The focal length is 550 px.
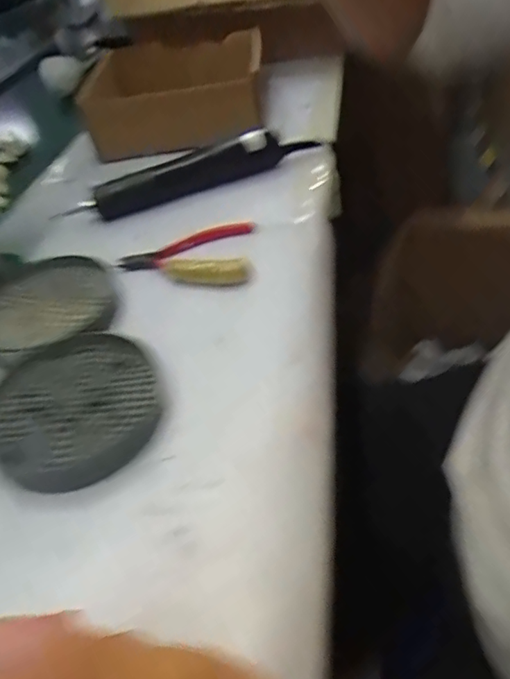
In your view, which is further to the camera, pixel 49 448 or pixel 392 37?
pixel 392 37

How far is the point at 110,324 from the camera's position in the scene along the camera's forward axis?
402 millimetres

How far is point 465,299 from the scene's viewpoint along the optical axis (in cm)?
128.5

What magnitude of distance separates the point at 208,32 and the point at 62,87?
27.1 cm

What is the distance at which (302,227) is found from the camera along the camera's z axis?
0.492 metres

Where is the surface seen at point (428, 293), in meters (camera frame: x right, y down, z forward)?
(0.369, -0.097, 1.178)

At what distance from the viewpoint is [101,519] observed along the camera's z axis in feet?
0.967

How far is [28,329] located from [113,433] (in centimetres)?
12.5

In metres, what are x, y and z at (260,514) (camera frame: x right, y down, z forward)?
(0.003, 0.093, 0.293)

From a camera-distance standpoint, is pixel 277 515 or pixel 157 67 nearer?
pixel 277 515

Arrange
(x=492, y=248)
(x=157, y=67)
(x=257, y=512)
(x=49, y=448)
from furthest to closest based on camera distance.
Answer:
1. (x=492, y=248)
2. (x=157, y=67)
3. (x=49, y=448)
4. (x=257, y=512)

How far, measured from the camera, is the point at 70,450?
322mm

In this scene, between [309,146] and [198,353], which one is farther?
[309,146]

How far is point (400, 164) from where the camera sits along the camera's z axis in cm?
87.5

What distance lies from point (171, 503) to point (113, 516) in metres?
0.031

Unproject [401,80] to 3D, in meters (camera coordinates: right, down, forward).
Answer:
(0.214, -0.379, 0.806)

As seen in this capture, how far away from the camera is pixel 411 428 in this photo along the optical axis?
51.6cm

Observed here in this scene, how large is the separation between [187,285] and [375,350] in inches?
28.60

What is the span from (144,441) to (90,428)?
0.034 meters

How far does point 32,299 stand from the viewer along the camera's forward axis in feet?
1.442

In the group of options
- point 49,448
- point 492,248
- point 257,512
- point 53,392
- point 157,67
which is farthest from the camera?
point 492,248

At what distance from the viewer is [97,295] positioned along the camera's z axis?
0.435 m

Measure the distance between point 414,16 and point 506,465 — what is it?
309mm
